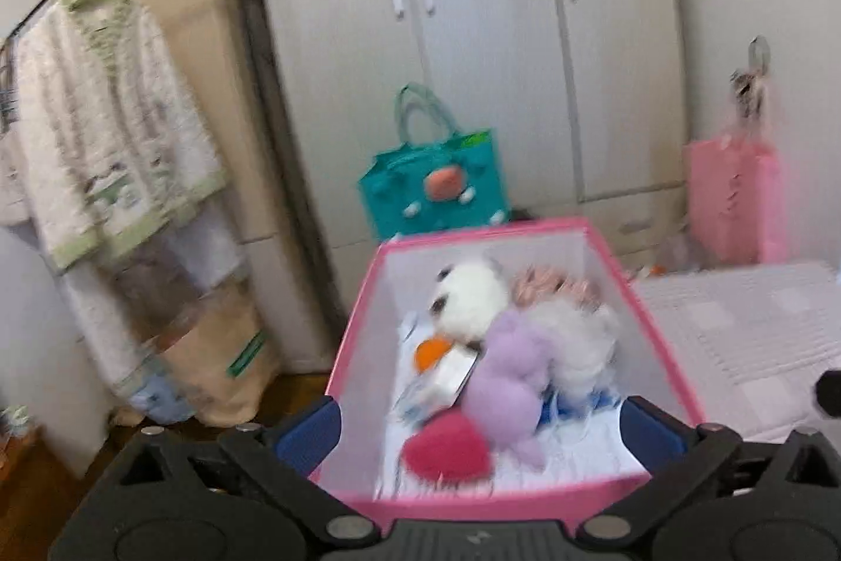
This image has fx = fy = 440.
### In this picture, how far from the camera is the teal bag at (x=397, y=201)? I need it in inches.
35.7in

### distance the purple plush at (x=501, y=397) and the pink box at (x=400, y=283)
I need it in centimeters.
18.7cm

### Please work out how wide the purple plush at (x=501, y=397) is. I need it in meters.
0.058m

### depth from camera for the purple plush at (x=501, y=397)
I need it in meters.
0.306m

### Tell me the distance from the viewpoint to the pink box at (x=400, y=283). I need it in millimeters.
442mm

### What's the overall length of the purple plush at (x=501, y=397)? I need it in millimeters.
105mm

